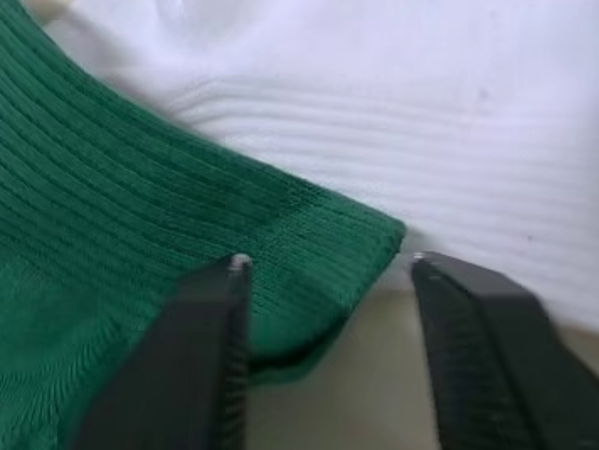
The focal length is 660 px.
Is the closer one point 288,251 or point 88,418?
point 88,418

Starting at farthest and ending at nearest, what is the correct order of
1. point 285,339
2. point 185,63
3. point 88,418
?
point 185,63 > point 285,339 > point 88,418

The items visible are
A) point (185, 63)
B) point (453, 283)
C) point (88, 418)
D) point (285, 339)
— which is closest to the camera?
point (88, 418)

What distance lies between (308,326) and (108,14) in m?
0.09

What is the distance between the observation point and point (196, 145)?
123mm

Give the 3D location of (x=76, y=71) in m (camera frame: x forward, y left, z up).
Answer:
(0.129, 0.045, 0.031)

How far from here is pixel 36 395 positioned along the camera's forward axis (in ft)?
0.39

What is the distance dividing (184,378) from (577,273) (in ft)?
0.24

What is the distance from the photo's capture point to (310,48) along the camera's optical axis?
0.13 m

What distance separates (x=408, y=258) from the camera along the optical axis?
11.7 cm

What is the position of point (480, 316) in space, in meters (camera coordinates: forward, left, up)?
(0.075, -0.020, -0.010)

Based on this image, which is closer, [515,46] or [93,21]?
[515,46]

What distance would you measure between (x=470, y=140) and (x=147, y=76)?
0.07m

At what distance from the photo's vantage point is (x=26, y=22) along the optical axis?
13.4cm

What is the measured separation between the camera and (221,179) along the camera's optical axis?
0.12 m

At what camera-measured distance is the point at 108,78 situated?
139 mm

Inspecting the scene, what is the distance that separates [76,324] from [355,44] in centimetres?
7.7

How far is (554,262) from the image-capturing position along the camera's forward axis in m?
0.11

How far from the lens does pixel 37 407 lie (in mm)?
119

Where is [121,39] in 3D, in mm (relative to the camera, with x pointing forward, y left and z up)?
(142, 39, 40)

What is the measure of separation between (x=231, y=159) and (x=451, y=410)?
61 millimetres

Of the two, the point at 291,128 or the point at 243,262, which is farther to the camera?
the point at 291,128
